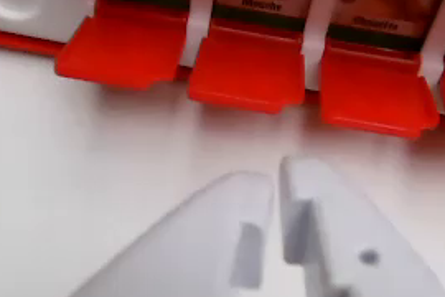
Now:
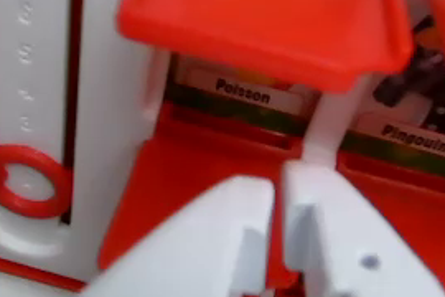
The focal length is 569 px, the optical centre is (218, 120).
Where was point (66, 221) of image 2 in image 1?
out of view
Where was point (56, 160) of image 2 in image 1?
out of view
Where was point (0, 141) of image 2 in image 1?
out of view
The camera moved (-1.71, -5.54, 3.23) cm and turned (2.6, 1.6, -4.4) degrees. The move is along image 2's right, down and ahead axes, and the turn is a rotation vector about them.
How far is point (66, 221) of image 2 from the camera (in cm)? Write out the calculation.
Same point in image 1: out of view, so can't triangulate
Depth by eye ≈ 12.6 cm
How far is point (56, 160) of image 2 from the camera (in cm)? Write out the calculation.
Same point in image 1: out of view, so can't triangulate
Depth by eye ≈ 11.0 cm
